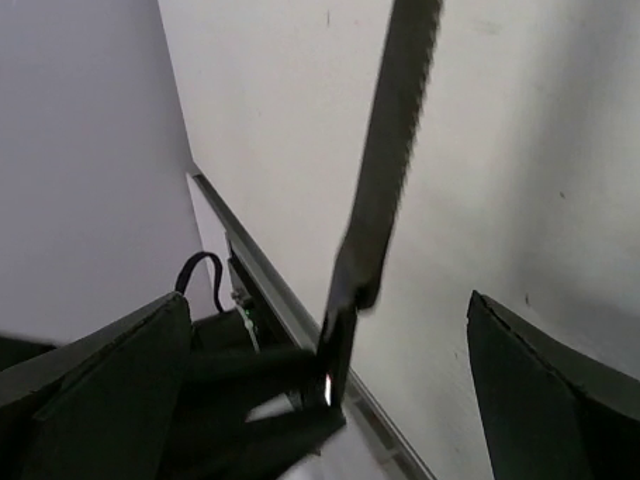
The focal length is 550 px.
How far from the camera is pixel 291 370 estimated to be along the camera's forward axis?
0.573ft

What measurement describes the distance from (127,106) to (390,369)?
1.809 ft

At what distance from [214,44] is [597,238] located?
365mm

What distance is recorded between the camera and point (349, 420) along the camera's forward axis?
0.36 m

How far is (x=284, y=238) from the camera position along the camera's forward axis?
1.301 ft

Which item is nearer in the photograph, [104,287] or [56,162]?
[56,162]

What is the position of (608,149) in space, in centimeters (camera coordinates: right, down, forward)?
(6.5, -2.0, 11.9)

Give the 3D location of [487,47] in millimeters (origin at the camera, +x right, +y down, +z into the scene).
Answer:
(46, -52, 147)

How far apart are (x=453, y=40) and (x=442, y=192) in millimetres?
50

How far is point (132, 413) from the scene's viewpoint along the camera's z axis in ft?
0.36

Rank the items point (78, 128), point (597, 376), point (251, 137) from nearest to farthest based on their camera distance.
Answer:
1. point (597, 376)
2. point (251, 137)
3. point (78, 128)

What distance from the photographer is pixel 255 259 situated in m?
0.52

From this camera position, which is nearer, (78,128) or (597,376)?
(597,376)

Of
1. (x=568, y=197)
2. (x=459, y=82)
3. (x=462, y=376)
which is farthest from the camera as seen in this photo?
(x=462, y=376)

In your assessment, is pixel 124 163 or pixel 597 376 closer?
pixel 597 376

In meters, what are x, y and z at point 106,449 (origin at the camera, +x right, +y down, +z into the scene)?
(-0.038, 0.037, 0.099)

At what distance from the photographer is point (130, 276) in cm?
79.8

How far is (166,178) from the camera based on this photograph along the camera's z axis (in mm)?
754

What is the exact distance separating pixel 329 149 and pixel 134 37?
1.622 ft

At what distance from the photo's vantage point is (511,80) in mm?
142

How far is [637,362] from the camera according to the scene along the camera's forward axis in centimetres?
12.7

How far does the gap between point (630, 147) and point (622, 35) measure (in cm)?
2.3

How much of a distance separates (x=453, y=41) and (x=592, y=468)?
0.412ft
